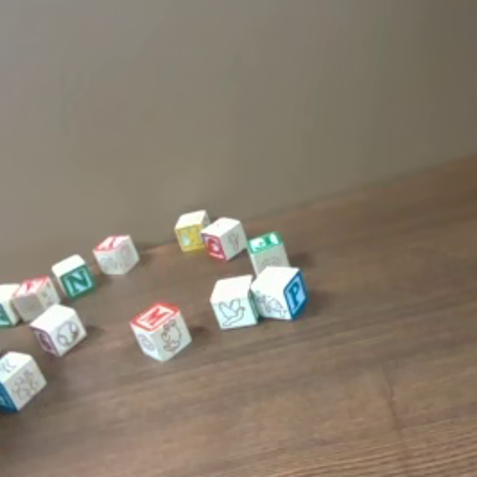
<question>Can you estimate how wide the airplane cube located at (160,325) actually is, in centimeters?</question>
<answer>3.9 centimeters</answer>
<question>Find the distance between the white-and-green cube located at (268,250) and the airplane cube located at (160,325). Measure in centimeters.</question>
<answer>11.6 centimeters</answer>
